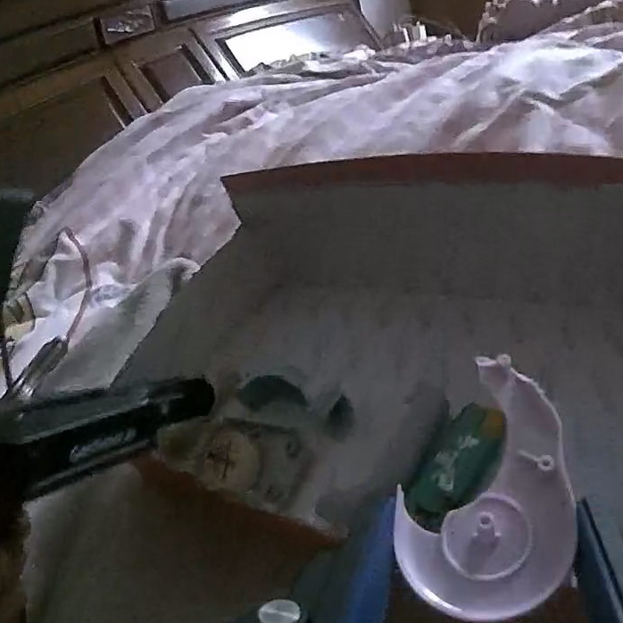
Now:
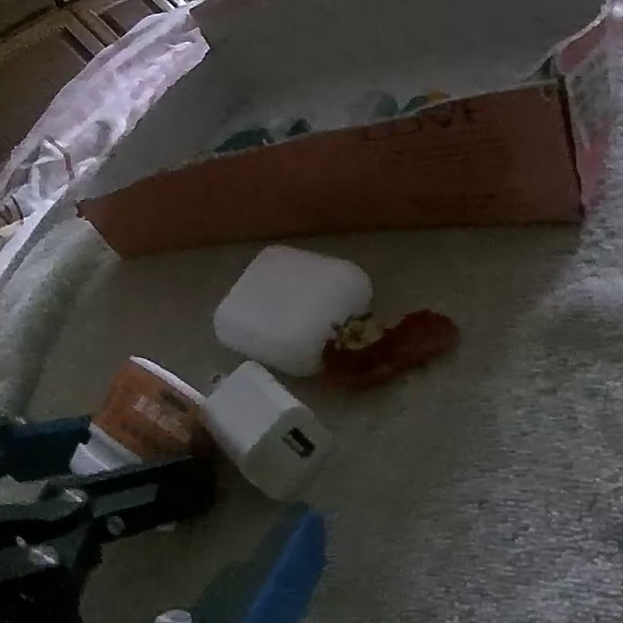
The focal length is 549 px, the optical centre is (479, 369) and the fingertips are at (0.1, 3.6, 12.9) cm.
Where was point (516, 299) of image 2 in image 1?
out of view
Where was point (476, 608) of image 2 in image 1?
out of view
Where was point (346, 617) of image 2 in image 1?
out of view
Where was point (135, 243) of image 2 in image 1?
[161, 480]
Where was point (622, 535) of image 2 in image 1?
out of view
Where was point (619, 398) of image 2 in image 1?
out of view
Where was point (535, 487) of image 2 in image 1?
out of view
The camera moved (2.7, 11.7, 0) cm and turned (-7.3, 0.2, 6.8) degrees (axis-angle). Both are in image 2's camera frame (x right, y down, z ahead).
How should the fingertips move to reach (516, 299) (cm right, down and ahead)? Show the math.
Same point in image 1: out of view, so can't triangulate
Depth ≈ 16.8 cm
Right of the camera = (x - centre x) · depth / focal length = (516 - 479) · 16.8 / 549 = 1.1 cm
Down from the camera = (y - centre y) · depth / focal length = (299 - 369) · 16.8 / 549 = -2.1 cm
Offset = (right, down, depth) - fingertips = (1.1, -2.1, 16.8) - (0.1, 3.6, 12.9) = (1.0, -5.7, 3.9) cm
Between the fingers? no
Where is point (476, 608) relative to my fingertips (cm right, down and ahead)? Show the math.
Same point in image 1: out of view, so can't triangulate
Depth ≈ 12.0 cm
Right of the camera ≈ -0.1 cm
Down from the camera ≈ 5.6 cm
Offset = (right, down, depth) - fingertips = (-0.1, 5.6, 12.0) - (0.1, 3.6, 12.9) = (-0.2, 2.0, -0.9) cm
Between the fingers? maybe
